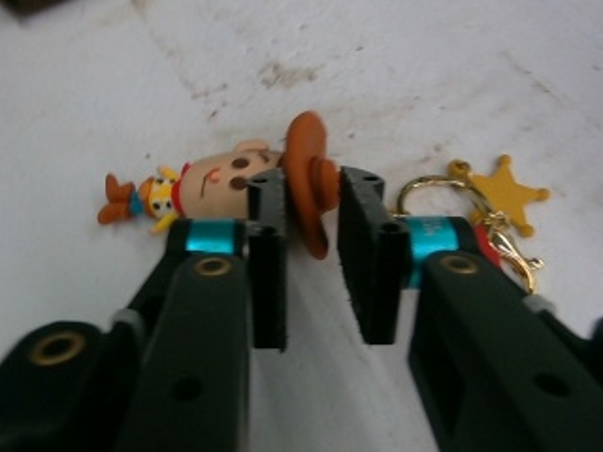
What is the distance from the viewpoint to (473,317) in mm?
62

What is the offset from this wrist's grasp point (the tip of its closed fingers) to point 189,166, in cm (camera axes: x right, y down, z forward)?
(-3.8, -2.6, 1.7)

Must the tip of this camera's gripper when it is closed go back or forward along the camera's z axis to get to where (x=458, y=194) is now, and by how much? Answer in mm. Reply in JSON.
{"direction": "forward", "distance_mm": 26}

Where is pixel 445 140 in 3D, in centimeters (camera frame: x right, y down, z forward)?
(5.1, -3.1, 14.9)

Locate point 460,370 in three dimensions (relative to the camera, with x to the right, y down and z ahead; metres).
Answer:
(0.023, 0.021, 0.062)

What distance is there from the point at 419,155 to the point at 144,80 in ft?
0.348

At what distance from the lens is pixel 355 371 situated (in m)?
0.112

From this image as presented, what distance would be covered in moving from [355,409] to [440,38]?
14.8cm

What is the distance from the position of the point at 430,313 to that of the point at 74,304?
9.8cm

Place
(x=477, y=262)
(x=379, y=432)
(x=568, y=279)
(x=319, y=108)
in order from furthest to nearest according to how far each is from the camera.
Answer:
(x=319, y=108), (x=568, y=279), (x=379, y=432), (x=477, y=262)

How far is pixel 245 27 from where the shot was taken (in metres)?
0.168

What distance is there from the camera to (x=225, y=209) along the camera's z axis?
11.2 cm

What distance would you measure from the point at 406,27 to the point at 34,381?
17.9 cm

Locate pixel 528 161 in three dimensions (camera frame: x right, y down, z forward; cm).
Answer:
(7.9, -2.3, 14.7)

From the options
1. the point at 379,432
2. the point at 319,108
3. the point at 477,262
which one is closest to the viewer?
the point at 477,262

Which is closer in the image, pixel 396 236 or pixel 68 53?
pixel 396 236

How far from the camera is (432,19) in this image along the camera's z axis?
17.7 cm

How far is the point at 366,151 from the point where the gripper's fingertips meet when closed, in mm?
50

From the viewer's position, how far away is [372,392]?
0.110 meters

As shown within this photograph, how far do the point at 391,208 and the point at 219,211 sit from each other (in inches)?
2.22

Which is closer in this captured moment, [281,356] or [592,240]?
[281,356]

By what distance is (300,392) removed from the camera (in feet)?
0.357

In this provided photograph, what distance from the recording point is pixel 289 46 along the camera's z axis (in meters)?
0.165

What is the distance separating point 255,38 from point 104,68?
61mm

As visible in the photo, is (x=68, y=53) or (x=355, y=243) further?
(x=68, y=53)

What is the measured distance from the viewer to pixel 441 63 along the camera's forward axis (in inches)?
6.52

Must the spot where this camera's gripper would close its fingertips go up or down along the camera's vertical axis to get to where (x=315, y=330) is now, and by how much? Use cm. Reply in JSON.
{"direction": "down", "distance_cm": 2.3}
